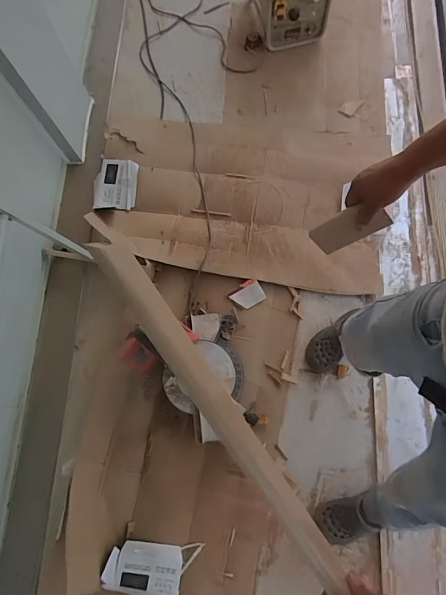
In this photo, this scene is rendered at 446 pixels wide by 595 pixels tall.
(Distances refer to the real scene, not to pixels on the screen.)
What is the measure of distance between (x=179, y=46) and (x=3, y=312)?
131.3 centimetres

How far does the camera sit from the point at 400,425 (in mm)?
1266

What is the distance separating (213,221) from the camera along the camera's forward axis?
1.465 meters

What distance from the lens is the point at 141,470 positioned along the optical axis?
126.3 centimetres

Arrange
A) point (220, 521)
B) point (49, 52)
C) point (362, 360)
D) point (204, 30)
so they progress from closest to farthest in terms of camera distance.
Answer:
point (362, 360)
point (220, 521)
point (49, 52)
point (204, 30)

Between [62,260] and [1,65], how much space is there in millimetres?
614

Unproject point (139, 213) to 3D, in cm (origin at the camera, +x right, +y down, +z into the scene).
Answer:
(-32.5, -32.7, 146.2)

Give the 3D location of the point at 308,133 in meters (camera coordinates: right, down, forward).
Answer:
(0.345, -0.657, 1.514)

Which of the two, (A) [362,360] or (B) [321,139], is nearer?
(A) [362,360]

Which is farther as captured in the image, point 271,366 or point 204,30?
point 204,30

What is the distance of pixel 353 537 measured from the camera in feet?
3.701

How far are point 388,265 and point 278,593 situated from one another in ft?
3.800

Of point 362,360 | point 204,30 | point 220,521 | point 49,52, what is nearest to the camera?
point 362,360

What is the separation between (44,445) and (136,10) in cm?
179.9

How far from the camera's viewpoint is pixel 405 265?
1.373 meters

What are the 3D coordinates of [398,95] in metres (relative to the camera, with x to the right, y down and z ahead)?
(0.700, -0.805, 1.505)

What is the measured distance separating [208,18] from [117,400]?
1.624 meters

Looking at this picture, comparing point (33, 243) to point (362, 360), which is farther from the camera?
point (33, 243)

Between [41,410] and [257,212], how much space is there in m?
1.075

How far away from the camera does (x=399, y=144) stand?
4.813 ft

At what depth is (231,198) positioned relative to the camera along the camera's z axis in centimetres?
146.5

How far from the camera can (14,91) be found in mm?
1165

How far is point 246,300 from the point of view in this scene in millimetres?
1389
